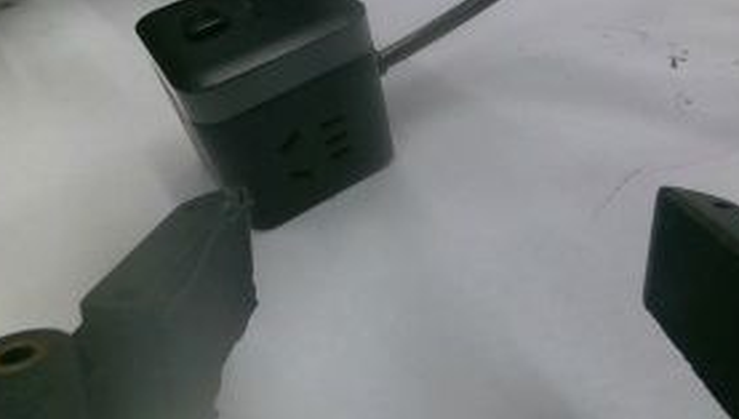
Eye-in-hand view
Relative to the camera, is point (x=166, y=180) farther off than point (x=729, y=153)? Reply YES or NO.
YES
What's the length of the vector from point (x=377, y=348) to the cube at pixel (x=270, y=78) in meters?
Approximately 0.078 m
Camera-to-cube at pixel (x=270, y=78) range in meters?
Approximately 0.158 m
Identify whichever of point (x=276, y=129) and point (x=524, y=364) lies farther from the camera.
Point (x=276, y=129)
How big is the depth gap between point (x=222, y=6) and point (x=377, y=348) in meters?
Approximately 0.025 m
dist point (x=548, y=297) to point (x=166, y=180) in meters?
Approximately 0.144 m
